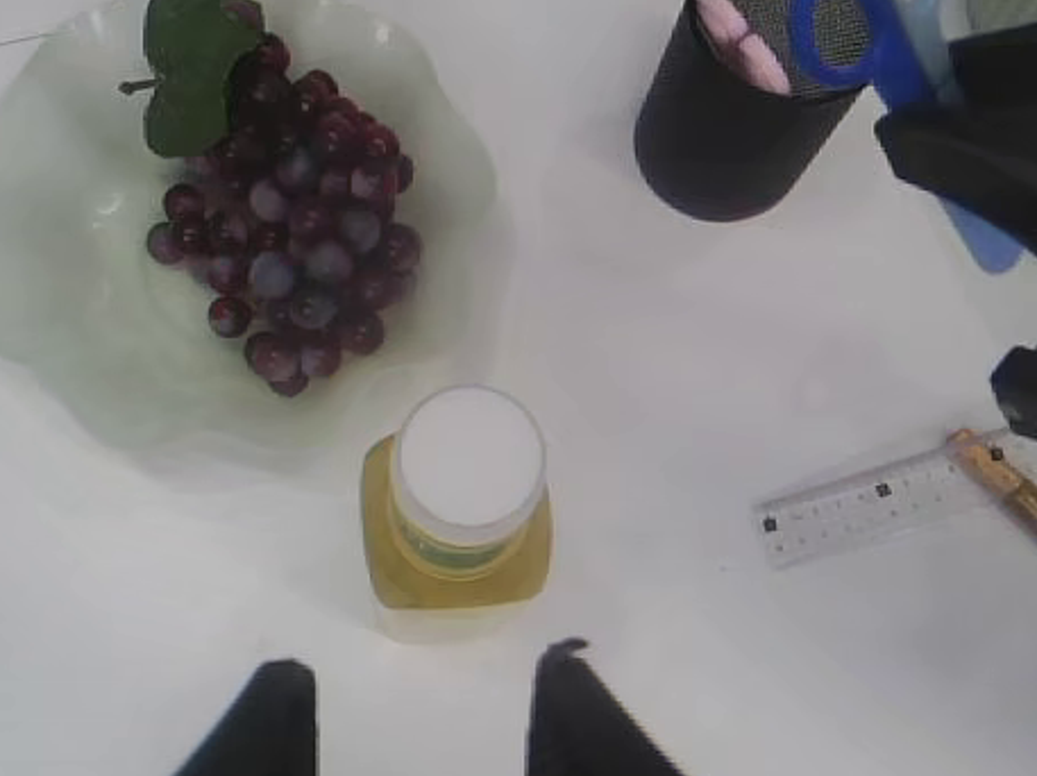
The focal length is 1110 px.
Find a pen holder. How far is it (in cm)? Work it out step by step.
Position in the image: (727, 144)
Edge pixels: (669, 47), (845, 113)
Size in the image = sqrt((845 - 669)^2 + (113 - 47)^2) = 188 px
Real size ≈ 7.4 cm
Distance from the camera = focal length * real size / size in the image = 1110 * 7.4 / 188 = 43.7 cm
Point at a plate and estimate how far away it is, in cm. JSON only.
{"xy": [62, 182], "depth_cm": 49.5}
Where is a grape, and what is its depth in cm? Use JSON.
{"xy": [228, 311], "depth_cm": 47.4}
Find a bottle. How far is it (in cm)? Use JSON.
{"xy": [454, 488], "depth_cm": 27.9}
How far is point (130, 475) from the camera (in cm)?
49.4
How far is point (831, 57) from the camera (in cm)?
44.0
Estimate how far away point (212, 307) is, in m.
0.478
